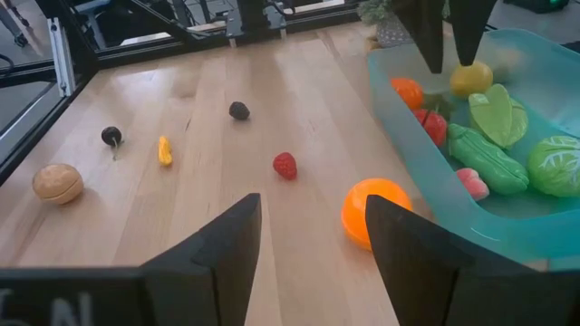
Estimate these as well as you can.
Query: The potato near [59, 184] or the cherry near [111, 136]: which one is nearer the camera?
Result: the potato
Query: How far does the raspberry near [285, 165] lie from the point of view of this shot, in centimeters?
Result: 30 cm
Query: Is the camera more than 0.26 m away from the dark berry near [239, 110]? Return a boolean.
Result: true
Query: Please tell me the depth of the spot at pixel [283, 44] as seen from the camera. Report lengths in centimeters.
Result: 59 cm
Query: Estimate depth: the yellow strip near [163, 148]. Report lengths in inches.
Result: 14 in
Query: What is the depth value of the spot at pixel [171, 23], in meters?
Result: 0.59 m
